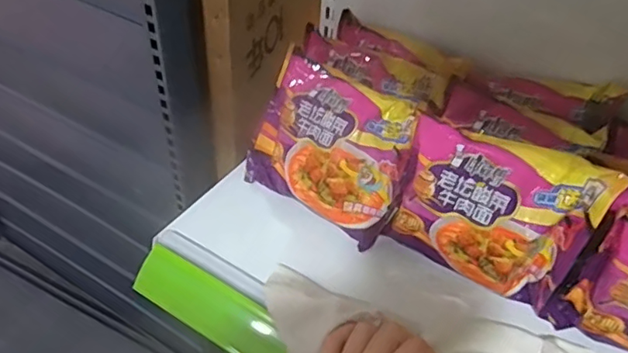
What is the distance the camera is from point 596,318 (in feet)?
1.461

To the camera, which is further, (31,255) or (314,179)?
(31,255)

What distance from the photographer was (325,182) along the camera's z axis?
521 millimetres

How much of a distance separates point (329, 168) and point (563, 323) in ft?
0.796

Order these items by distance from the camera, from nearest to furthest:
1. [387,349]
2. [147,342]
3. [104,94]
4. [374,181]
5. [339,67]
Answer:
[387,349] → [374,181] → [339,67] → [147,342] → [104,94]

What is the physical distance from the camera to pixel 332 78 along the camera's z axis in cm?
53.8

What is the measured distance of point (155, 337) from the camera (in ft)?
4.668

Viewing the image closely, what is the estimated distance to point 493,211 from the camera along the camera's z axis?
0.456 m

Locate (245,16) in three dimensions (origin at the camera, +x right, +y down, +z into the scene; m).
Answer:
(-0.114, -0.264, 0.901)

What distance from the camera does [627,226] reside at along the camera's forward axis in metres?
0.395

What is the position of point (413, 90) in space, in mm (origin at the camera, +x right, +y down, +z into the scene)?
(94, -82, 522)

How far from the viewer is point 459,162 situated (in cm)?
46.0

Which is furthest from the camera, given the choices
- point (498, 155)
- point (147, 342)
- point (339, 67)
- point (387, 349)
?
point (147, 342)

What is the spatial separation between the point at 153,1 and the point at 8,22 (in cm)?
98.0

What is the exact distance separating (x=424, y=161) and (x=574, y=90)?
0.534 feet

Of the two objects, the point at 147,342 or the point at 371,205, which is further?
the point at 147,342

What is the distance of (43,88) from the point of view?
1575 mm

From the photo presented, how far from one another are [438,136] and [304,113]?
138mm

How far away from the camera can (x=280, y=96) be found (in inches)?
22.33

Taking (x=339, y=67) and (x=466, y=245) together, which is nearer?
(x=466, y=245)

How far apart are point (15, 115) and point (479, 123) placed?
1474 mm

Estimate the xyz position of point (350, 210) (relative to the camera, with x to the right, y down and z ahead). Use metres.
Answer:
(0.035, 0.032, 0.516)

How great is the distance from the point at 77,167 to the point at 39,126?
0.571 ft
